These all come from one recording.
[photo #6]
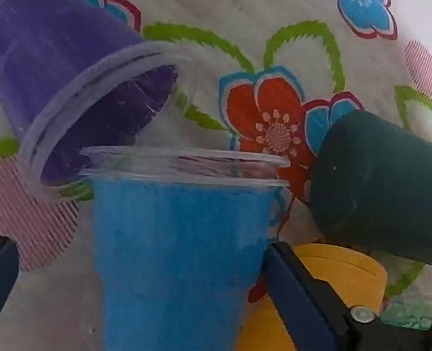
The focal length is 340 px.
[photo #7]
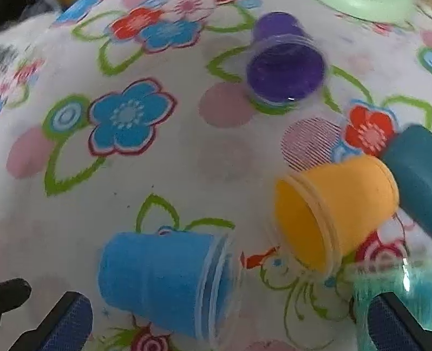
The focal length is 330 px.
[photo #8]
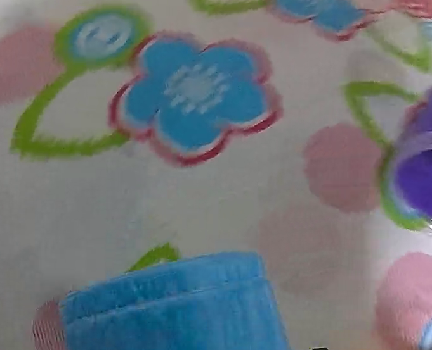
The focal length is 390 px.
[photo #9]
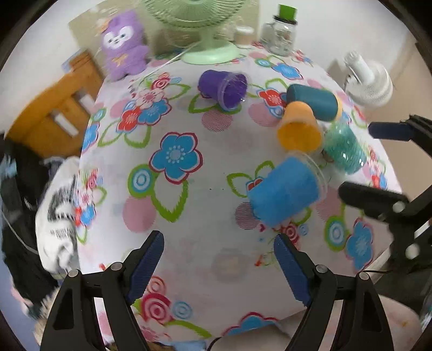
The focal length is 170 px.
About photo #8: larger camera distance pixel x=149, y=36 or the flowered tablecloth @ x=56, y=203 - Pixel x=149, y=36.
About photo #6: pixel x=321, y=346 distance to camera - 0.08 metres.
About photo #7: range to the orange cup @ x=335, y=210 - 0.18 metres.
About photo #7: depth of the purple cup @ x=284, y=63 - 0.29 metres.
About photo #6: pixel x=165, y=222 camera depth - 0.09 metres.
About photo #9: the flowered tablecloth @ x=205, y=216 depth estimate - 0.22 metres.
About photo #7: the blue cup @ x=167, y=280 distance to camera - 0.17 metres.
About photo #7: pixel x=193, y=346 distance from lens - 0.21 metres.
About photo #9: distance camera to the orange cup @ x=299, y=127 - 0.21 metres.
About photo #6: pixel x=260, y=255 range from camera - 0.11 metres.
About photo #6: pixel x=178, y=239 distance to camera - 0.10 metres.
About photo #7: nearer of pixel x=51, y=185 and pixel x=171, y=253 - Pixel x=171, y=253.
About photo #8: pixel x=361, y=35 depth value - 0.26 metres.
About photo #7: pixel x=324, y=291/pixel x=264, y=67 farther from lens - Pixel x=264, y=67.
